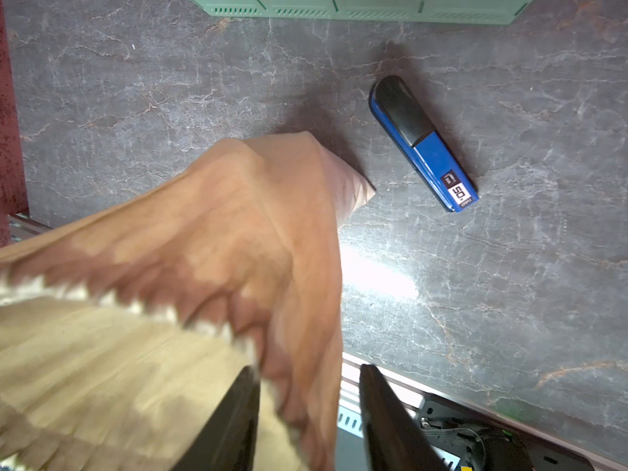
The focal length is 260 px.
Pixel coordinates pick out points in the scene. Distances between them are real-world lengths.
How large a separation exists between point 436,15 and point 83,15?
46.7 cm

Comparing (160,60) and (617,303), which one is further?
(160,60)

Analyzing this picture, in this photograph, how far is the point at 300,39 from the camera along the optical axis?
0.30 meters

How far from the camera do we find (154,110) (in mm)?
369

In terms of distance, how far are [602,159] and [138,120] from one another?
1.836ft

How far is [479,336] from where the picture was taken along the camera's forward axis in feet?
1.11

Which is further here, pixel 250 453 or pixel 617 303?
pixel 617 303

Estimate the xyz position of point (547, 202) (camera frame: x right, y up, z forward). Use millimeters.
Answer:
(244, 32, 284)

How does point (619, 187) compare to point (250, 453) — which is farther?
point (619, 187)

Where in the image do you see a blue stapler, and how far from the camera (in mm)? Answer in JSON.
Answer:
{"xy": [422, 142], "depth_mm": 252}

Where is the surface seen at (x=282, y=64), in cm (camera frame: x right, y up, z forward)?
(-3.8, 19.0, 31.0)

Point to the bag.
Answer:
(219, 229)

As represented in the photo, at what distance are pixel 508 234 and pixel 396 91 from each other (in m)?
0.20

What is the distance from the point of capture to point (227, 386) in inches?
5.10

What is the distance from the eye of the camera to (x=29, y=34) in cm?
38.8

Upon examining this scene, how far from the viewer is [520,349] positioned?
1.087 ft

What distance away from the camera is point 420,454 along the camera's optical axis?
0.06 metres

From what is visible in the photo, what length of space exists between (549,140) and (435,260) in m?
0.16

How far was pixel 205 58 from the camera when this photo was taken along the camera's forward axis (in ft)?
1.08
